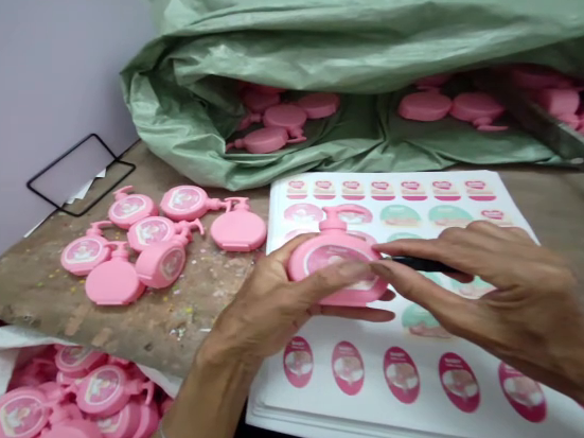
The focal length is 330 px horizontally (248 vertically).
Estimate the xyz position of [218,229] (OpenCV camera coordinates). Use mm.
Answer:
(-90, 18, 394)

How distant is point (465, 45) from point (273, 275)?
355 millimetres

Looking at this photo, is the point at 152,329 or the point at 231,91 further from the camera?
the point at 231,91

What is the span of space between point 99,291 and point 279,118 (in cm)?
41.5

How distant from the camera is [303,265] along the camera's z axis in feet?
0.806

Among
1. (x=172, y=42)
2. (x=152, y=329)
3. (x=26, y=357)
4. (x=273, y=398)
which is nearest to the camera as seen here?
(x=273, y=398)

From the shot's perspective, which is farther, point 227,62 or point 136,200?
point 136,200

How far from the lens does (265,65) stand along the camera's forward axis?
1.211 ft

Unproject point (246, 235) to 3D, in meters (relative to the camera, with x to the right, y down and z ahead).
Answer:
(-0.056, 0.026, 0.391)

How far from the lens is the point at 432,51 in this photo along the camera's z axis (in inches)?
14.59

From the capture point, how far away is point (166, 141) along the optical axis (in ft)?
1.347

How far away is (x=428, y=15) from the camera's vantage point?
349mm

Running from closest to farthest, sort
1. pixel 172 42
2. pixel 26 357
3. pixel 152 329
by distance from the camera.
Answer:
pixel 152 329 → pixel 172 42 → pixel 26 357

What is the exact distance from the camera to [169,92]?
0.450 meters

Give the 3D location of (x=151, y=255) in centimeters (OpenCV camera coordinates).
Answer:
(-15.0, 5.3, 33.3)

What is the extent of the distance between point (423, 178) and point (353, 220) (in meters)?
0.118

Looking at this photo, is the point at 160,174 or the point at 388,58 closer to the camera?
the point at 388,58

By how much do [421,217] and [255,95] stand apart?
14.95 inches

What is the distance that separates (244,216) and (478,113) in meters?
0.382

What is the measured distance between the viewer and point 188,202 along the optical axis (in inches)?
16.42

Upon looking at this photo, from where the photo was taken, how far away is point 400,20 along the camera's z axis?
35.3cm

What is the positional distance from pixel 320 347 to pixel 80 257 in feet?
0.985

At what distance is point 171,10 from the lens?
517 mm
